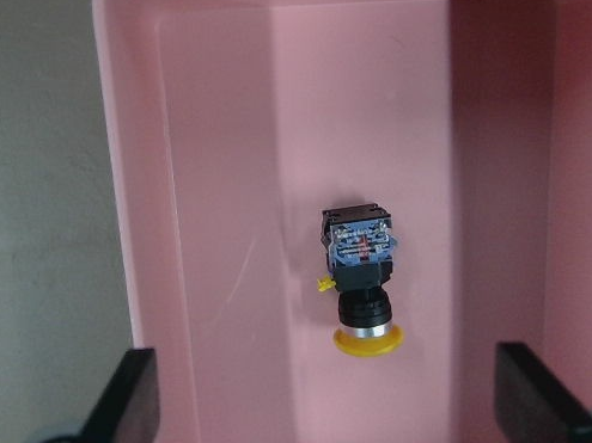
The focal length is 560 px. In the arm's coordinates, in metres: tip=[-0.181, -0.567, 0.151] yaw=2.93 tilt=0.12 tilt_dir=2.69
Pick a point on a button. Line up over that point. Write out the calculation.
Button: pixel (362, 283)
Going straight down, the gripper lands at: (273, 227)
Offset right in the image ≈ 0.045 m
Offset up in the image ≈ -0.026 m
Image right, in the arm's axes = (cos(yaw), sin(yaw)) = (cos(2.93), sin(2.93)) = (-0.978, 0.210)
Image up, in the arm's axes = (-sin(yaw), cos(yaw)) = (-0.210, -0.978)
Move = offset right × image right + offset up × image up = 0.045 × (-0.978, 0.210) + (-0.026) × (-0.210, -0.978) = (-0.039, 0.035) m
Goal = tip + move = (-0.181, -0.567) + (-0.039, 0.035) = (-0.220, -0.532) m
Distance to move = √((-0.039)² + 0.035²) = 0.052 m
Lined up to begin with (within 0.02 m)? 0.052 ≥ 0.02, so no
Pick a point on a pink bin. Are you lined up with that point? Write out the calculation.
Pink bin: pixel (128, 167)
Going straight down, the gripper lands at: (273, 227)
Offset right in the image ≈ -0.063 m
Offset up in the image ≈ 0.049 m
Image right, in the arm's axes = (cos(yaw), sin(yaw)) = (cos(2.93), sin(2.93)) = (-0.978, 0.210)
Image up, in the arm's axes = (-sin(yaw), cos(yaw)) = (-0.210, -0.978)
Move = offset right × image right + offset up × image up = -0.063 × (-0.978, 0.210) + 0.049 × (-0.210, -0.978) = (0.051, -0.061) m
Goal = tip + move = (-0.181, -0.567) + (0.051, -0.061) = (-0.130, -0.628) m
Distance to move = √(0.051² + (-0.061)²) = 0.080 m
Lined up (within 0.02 m)? 0.080 ≥ 0.02, so no
